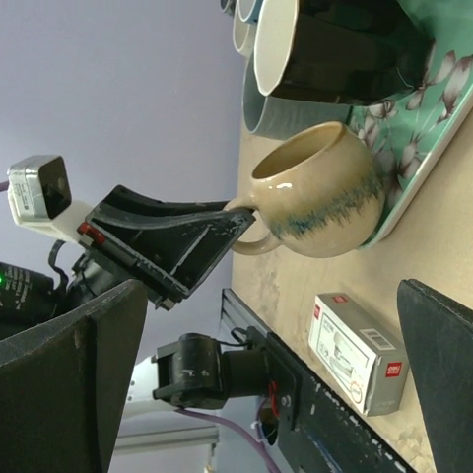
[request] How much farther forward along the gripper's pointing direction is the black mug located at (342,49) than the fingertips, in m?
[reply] 0.190
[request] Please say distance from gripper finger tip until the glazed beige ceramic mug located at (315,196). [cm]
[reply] 16.4
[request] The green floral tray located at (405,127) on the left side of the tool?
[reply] No
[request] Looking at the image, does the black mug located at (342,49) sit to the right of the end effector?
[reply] Yes
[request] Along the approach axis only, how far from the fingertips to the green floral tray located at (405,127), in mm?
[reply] 198
